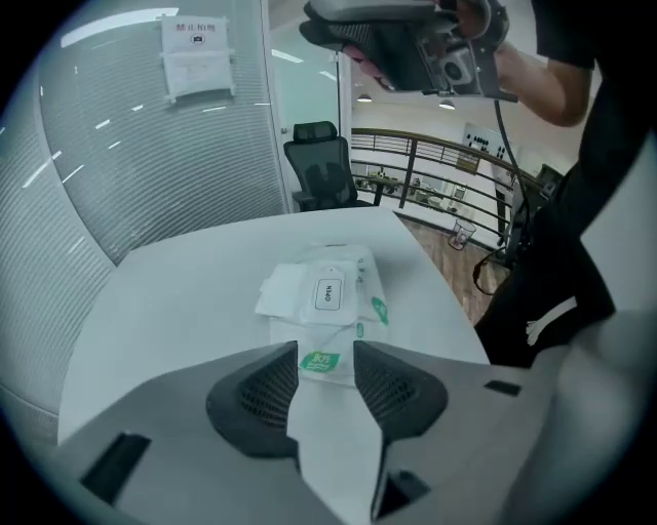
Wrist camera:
* **the spot at pixel (349,173) camera distance:** 103.0cm
* **the spot at pixel (273,192) camera distance:** 103.1cm
* **the spot at pixel (276,204) camera distance:** 110.6cm
* **the spot at pixel (277,149) camera distance:** 88.2cm
